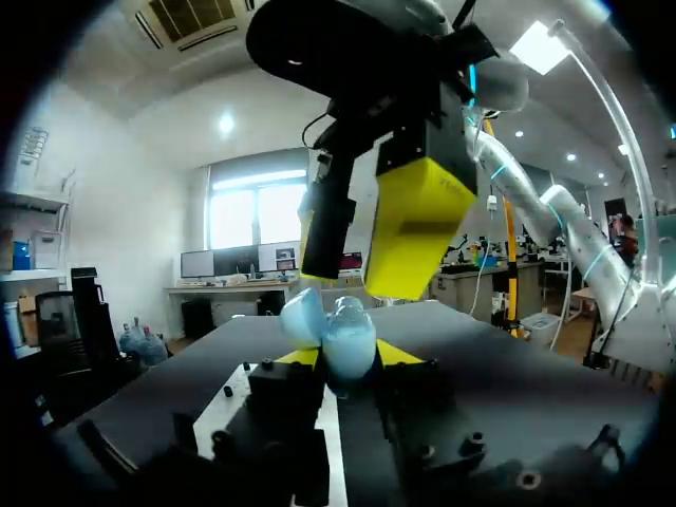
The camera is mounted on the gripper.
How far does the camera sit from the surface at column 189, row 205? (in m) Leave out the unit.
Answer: 2.65
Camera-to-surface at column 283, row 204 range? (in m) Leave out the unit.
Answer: 2.94
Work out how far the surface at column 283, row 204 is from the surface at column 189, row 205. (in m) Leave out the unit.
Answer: 1.51
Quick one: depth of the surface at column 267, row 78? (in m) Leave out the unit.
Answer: 1.44
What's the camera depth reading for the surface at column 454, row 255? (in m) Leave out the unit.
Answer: 2.61
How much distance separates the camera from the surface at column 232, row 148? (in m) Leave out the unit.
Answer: 2.43
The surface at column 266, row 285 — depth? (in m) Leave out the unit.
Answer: 2.00
